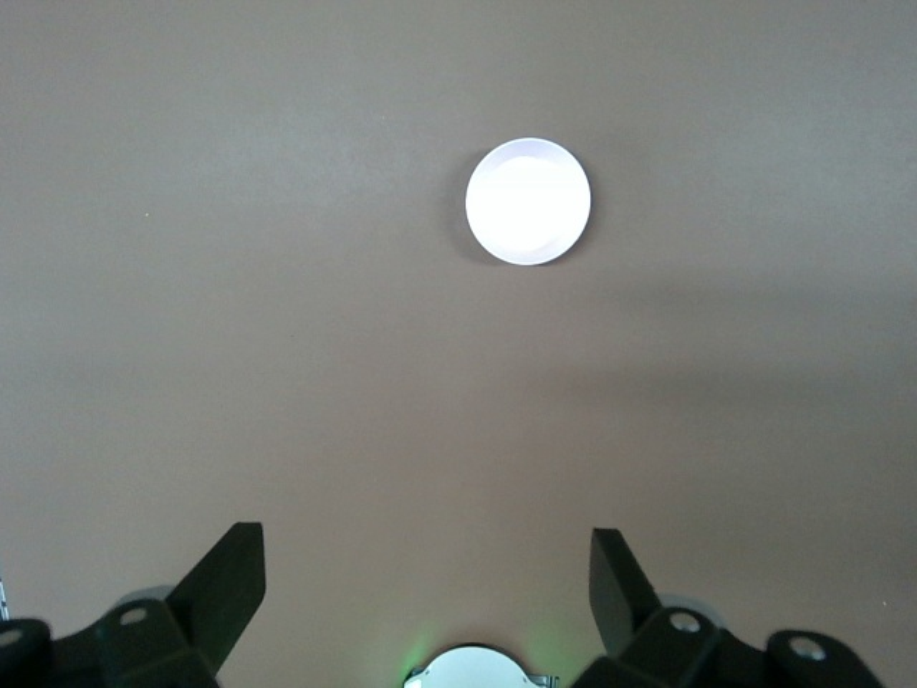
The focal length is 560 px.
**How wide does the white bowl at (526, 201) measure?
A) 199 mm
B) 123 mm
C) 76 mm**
B) 123 mm

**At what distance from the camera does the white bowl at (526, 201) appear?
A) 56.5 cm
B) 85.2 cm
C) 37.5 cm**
A) 56.5 cm

